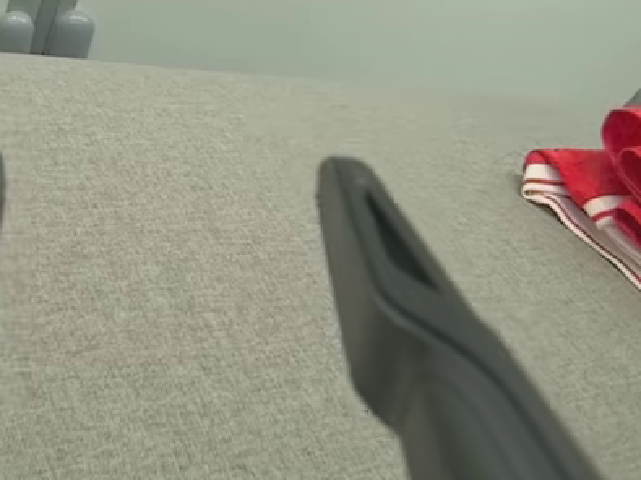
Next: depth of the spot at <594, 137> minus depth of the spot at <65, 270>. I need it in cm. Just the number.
31.3
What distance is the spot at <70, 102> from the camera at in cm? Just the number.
33.0
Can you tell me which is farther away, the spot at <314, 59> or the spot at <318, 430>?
spot at <314, 59>
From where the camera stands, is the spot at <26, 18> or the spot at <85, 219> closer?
spot at <85, 219>
